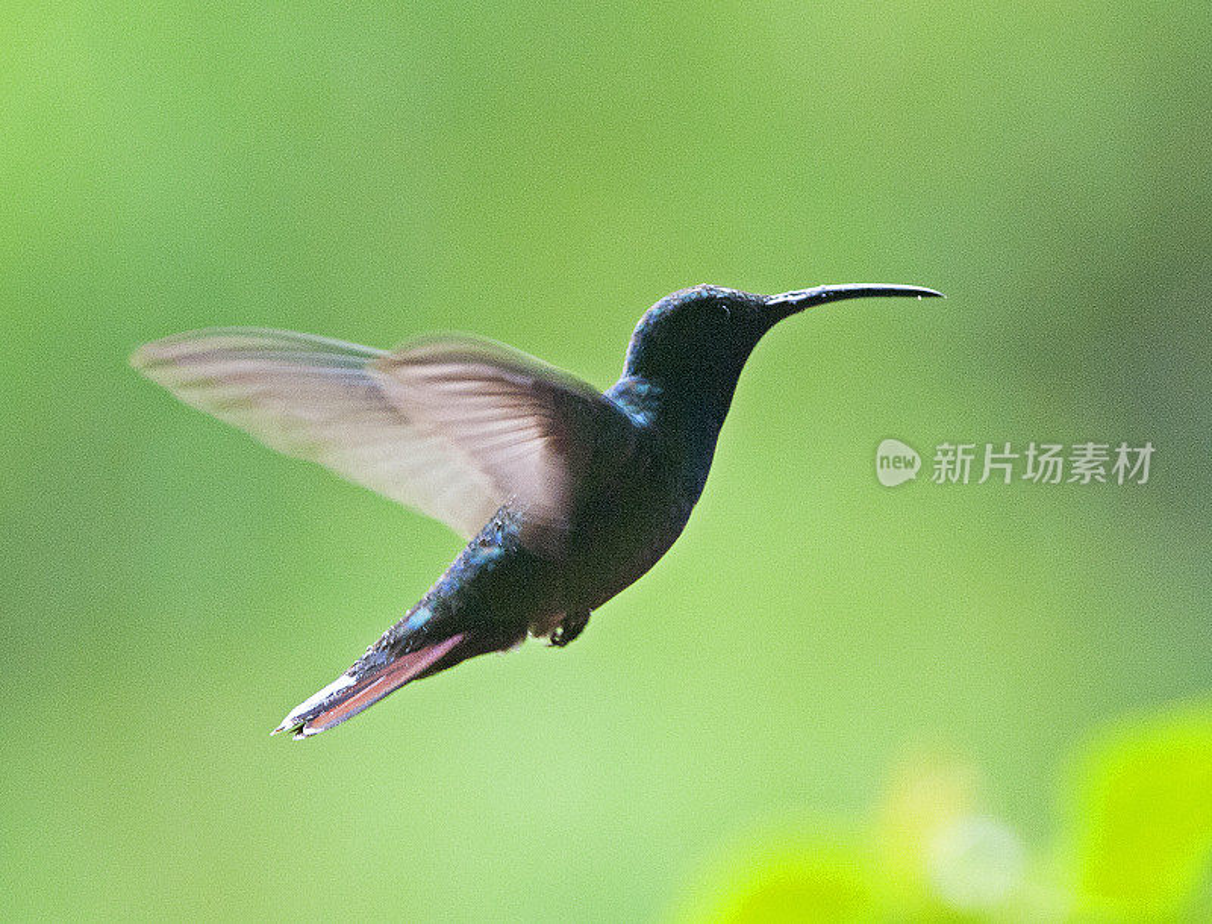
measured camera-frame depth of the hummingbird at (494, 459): 29 cm
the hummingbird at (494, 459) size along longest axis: 11 cm
